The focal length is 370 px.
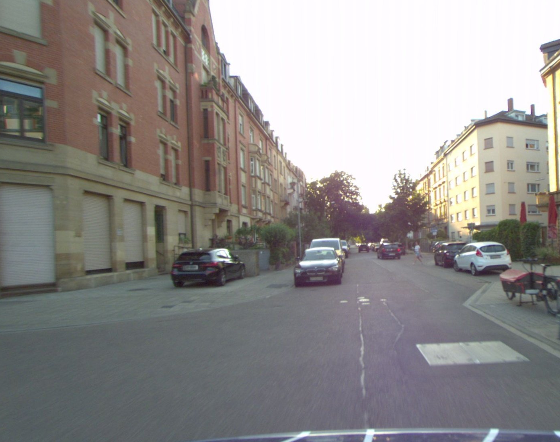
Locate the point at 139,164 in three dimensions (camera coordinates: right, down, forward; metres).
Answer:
(-6.36, -2.63, 20.29)

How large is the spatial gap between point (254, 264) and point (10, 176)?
9.07 m

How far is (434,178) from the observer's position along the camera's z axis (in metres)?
67.3

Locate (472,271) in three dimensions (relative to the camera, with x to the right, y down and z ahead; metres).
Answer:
(8.52, 2.19, 14.53)

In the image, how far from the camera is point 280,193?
5543 cm

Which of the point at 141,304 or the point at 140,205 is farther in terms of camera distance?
the point at 140,205

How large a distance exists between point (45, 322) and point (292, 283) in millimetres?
8233

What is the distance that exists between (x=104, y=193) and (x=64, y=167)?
215cm

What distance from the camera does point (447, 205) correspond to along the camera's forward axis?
58.1 meters

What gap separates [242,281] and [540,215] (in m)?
42.7

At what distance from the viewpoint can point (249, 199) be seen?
38.5m

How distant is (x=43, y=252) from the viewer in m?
15.3

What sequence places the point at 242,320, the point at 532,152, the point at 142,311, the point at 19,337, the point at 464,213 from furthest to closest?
1. the point at 464,213
2. the point at 532,152
3. the point at 142,311
4. the point at 19,337
5. the point at 242,320

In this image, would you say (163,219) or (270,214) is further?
(270,214)

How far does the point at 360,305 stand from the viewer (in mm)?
9311

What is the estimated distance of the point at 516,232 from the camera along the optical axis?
63.9 ft

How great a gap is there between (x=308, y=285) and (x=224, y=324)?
656 centimetres

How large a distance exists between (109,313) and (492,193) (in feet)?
143

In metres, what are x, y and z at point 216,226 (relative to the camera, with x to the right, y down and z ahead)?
(-4.20, 0.52, 29.09)

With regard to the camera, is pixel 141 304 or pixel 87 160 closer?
pixel 141 304

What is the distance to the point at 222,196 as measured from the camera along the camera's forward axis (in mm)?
28075

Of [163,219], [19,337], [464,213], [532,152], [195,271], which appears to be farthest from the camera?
[464,213]

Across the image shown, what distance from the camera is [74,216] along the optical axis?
1585 cm
